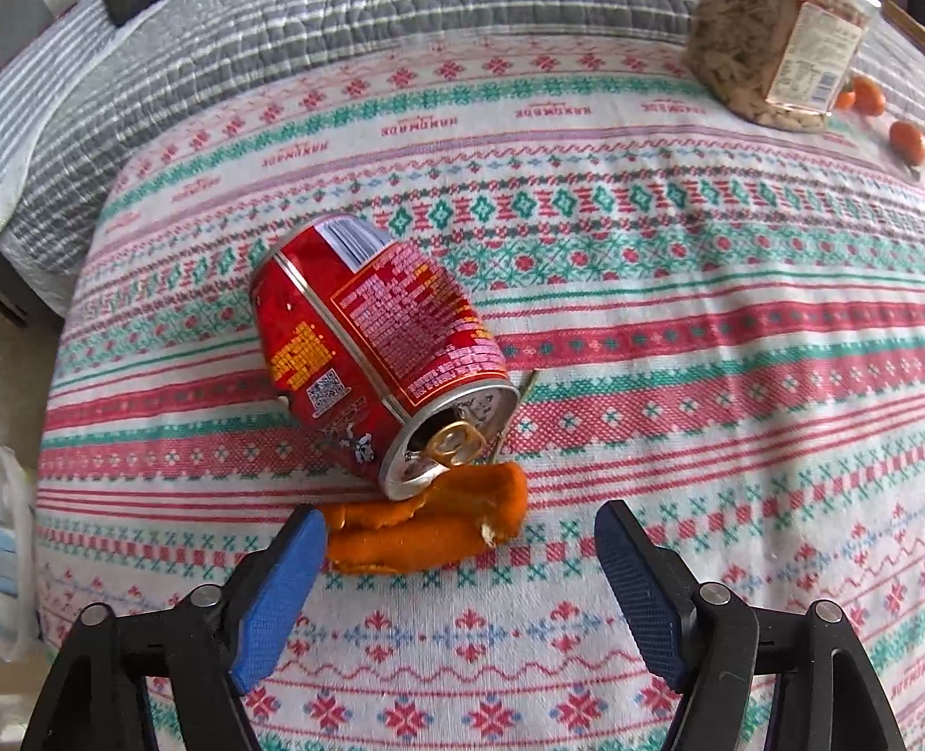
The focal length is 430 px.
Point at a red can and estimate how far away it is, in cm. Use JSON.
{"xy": [380, 356], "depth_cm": 11.5}
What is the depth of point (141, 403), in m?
0.165
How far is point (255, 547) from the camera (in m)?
0.139
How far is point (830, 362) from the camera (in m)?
0.131
